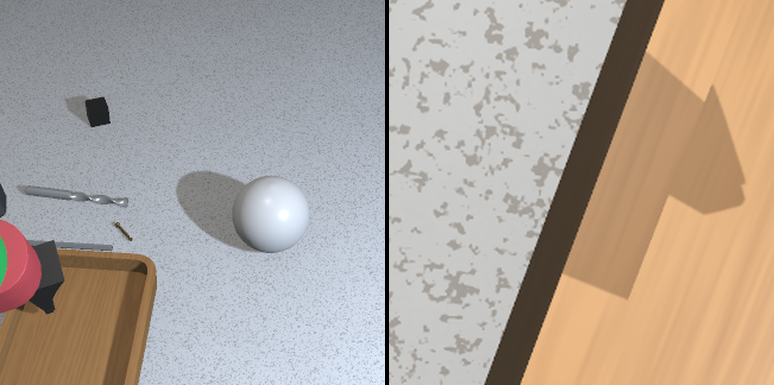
distance camera pixel 466,72
=> Approximately 95 mm.
distance camera pixel 769,47
=> Approximately 96 mm.
distance camera pixel 483,246
=> Approximately 99 mm.
distance camera pixel 431,5
=> Approximately 94 mm.
How much distance lies between pixel 466,72 and pixel 431,5, point to point?
=> Approximately 8 mm.
